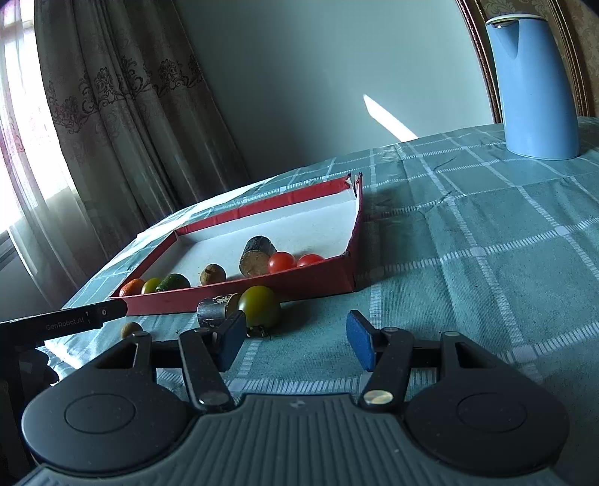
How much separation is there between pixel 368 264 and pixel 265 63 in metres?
1.206

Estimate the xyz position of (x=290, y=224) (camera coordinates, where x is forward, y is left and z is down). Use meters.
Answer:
(0.372, 0.008, -0.033)

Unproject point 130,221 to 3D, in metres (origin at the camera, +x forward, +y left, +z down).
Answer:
(0.981, 0.670, -0.112)

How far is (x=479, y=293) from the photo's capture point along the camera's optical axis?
0.519 feet

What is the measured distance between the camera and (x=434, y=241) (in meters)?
0.230

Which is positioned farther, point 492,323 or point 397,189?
point 397,189

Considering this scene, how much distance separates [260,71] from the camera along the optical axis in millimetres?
1097

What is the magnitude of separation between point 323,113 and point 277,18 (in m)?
0.503

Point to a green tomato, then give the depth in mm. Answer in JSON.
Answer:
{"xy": [259, 305], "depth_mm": 203}

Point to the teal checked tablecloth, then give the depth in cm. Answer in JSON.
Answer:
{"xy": [468, 243], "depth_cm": 20.6}

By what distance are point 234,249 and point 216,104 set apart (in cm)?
124.1

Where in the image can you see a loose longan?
[131, 330]

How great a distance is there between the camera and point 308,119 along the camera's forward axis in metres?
1.142

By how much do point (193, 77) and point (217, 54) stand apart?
0.179 m

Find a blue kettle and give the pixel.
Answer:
(532,86)

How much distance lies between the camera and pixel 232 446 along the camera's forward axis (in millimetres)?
42

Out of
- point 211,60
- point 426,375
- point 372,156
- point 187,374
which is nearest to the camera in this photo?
point 187,374

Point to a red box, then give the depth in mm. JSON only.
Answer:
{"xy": [318, 279], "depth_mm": 214}

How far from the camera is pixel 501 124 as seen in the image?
494 millimetres

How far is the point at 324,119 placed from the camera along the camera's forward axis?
1.107 metres

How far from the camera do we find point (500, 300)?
145 mm

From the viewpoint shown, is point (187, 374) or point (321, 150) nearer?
point (187, 374)
